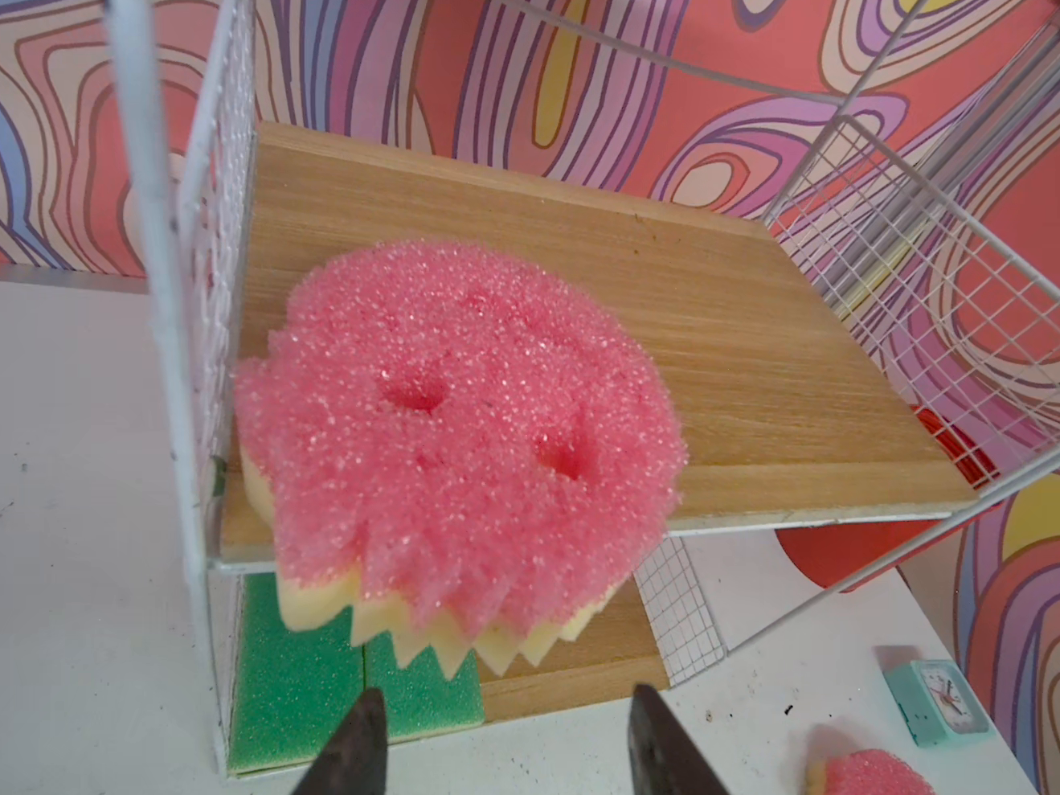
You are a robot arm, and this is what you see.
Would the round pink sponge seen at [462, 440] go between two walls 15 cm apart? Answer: yep
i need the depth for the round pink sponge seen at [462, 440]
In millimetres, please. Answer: I'd say 114 mm.
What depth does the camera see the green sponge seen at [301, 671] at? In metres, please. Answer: Roughly 0.303 m.
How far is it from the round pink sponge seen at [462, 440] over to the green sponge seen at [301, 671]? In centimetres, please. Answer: 25.3 cm
